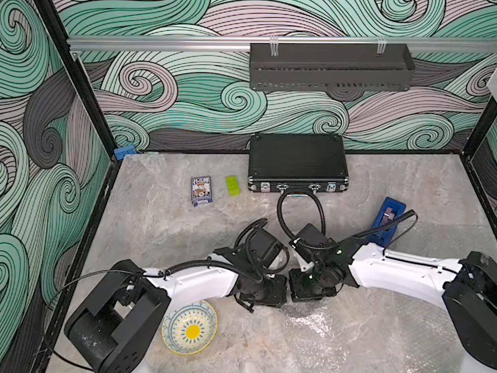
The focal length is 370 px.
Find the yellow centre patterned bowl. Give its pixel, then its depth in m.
(190, 332), 0.855 m
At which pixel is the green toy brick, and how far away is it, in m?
(232, 182), 1.140 m
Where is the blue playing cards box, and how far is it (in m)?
(199, 186), 1.125 m
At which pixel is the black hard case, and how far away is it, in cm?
(285, 163), 114.6 cm
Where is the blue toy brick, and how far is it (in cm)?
(121, 153), 124.6 cm
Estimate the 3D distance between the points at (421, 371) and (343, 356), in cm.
16.6
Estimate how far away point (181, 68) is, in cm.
105.7
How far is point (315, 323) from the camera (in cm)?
81.4
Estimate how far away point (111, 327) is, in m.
0.471
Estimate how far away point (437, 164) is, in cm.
120.8
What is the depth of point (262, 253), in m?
0.723
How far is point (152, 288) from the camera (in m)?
0.495
